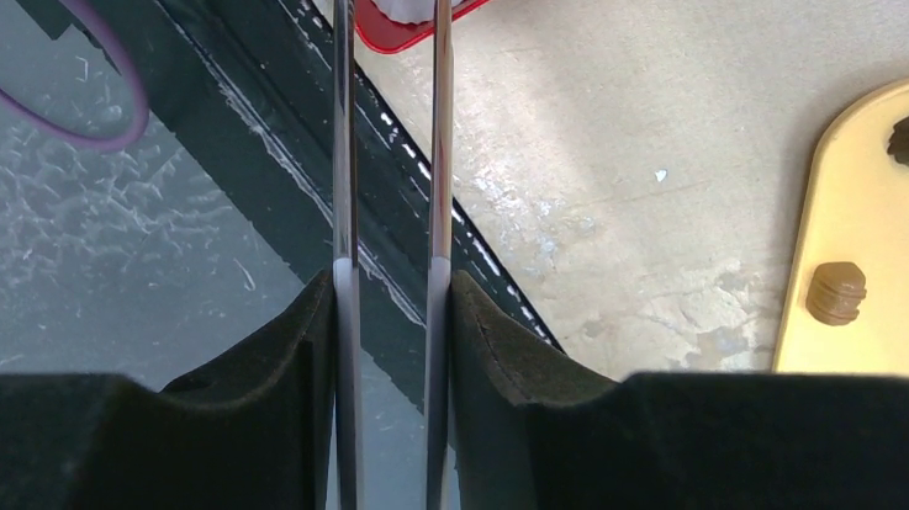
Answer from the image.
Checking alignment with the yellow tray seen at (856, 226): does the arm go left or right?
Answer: Looks like right.
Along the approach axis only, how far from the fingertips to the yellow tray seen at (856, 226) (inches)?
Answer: Something like 3.1in.
